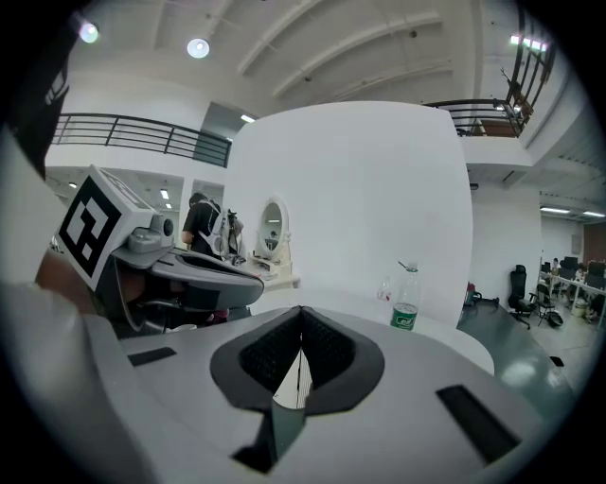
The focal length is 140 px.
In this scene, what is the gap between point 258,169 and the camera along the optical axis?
1848 mm

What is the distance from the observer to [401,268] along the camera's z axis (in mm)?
730

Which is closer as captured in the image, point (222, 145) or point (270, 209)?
point (270, 209)

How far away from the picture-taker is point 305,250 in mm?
1236

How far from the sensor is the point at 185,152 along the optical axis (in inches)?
90.76

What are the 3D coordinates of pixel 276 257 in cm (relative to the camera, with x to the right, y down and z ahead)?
(-28.0, 20.4, 147.0)

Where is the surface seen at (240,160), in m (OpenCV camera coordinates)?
(-1.171, -1.460, 2.354)

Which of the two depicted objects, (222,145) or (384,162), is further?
(222,145)

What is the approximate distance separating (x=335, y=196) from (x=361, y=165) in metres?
0.29

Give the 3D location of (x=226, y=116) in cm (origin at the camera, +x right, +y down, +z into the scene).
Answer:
(-211.3, -338.9, 297.6)

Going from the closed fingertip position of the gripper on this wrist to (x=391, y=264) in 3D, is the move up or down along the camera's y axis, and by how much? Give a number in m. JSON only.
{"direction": "down", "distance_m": 0.103}

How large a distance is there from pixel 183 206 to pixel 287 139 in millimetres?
2490

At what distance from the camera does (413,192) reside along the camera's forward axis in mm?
687

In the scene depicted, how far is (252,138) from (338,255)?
244.6cm

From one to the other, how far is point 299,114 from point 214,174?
242.4 centimetres

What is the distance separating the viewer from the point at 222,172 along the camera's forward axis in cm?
290.0

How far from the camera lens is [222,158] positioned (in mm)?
2918

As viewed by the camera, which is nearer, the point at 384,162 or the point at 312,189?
the point at 384,162

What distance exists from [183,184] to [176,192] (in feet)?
2.38

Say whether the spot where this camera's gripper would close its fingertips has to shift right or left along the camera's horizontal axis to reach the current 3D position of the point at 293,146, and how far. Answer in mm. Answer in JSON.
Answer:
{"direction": "left", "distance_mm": 98}

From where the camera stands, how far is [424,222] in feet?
2.13

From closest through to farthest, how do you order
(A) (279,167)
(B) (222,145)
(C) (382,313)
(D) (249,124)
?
1. (C) (382,313)
2. (A) (279,167)
3. (D) (249,124)
4. (B) (222,145)

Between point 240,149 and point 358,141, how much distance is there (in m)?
2.41

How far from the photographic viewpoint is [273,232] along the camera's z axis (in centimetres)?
156.9

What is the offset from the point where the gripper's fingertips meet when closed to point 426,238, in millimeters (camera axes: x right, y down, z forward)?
(685, -50, 534)

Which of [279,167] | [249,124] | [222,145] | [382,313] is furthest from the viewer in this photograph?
[222,145]

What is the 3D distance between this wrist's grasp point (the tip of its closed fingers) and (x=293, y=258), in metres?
1.24
